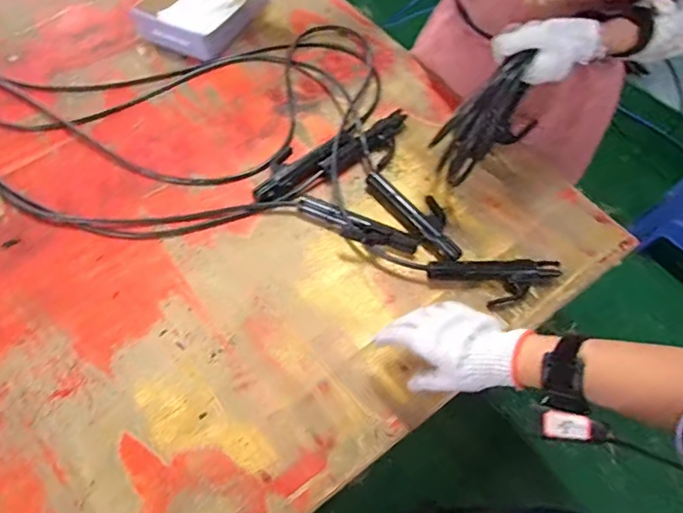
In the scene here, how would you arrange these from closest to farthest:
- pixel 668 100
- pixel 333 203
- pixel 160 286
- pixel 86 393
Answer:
pixel 86 393, pixel 160 286, pixel 333 203, pixel 668 100

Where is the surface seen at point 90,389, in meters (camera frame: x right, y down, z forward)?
(-0.335, 0.178, 0.635)

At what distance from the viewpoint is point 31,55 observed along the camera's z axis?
92.5 cm

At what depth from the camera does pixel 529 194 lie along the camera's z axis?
0.827m

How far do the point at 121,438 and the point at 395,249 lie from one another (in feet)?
1.485

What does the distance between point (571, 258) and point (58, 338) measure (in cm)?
77.0

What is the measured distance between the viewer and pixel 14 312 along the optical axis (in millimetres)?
687

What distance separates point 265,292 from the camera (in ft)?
2.362

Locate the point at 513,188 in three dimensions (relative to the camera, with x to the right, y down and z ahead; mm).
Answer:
(286, -112, 833)

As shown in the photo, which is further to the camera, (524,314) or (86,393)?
(524,314)

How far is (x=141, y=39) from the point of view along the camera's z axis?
38.52 inches

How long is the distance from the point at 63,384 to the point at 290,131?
0.542 m

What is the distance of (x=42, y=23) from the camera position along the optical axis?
100.3cm

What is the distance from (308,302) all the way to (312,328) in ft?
0.134

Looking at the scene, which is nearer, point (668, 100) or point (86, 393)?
point (86, 393)

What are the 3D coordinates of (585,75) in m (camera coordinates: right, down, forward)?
(0.391, -0.290, 0.810)

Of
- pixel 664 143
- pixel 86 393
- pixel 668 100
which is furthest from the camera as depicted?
pixel 668 100

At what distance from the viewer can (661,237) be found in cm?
161.4

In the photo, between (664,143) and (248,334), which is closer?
(248,334)

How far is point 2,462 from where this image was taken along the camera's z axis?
59.0 centimetres

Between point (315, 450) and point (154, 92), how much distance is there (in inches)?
27.28

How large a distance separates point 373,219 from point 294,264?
147 mm

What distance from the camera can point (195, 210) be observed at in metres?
0.770
